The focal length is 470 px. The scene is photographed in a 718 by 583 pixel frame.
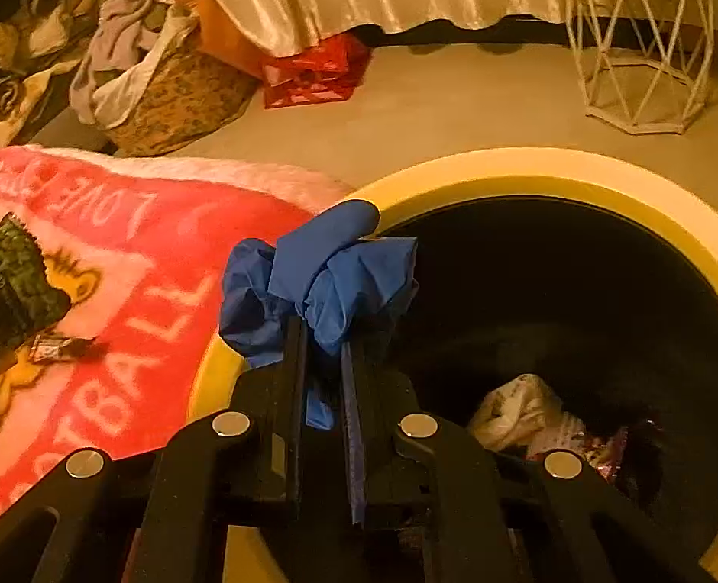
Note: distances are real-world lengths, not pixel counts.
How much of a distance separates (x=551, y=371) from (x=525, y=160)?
0.598 feet

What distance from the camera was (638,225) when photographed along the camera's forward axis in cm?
20.9

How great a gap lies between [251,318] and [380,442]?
0.215 ft

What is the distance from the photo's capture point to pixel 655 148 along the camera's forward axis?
0.85 meters

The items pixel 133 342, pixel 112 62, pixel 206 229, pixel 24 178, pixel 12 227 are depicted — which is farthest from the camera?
pixel 112 62

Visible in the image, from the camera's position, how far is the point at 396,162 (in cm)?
110.2

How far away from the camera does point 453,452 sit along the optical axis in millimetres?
78

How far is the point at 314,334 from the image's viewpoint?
119mm

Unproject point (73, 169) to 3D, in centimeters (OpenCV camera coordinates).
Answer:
(-32.0, -12.8, 44.3)

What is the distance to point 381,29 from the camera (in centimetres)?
135.4

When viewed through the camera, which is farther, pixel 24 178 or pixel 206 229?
pixel 24 178

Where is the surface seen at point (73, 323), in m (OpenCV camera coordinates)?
(-0.213, 0.031, 0.308)

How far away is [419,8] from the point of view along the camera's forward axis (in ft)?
3.85

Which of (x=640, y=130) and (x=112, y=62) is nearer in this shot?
(x=640, y=130)

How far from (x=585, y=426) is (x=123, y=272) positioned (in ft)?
1.28

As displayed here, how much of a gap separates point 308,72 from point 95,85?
715 mm

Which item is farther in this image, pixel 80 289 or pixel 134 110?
pixel 134 110

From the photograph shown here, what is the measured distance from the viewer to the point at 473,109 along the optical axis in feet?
3.68

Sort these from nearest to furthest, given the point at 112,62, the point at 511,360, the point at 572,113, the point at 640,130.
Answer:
the point at 511,360, the point at 640,130, the point at 572,113, the point at 112,62

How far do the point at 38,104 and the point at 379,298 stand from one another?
1791 mm

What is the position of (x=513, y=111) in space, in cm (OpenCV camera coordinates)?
(39.5, -43.5, 106.6)

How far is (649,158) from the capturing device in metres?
0.84

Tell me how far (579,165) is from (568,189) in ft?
0.05
